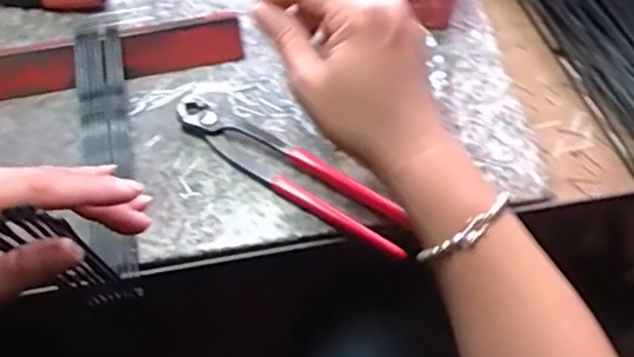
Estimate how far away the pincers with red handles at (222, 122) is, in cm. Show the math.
Edge pixels: (176, 108), (407, 255)
Physical size ≈ 20.4 cm
Size in pixels = √((407 − 176)² + (255 − 108)²) = 274 px
Focal length ≈ 690 px
Distance = focal length × physical size / size in pixels = 690 × 20.4 / 274 = 51.4 cm
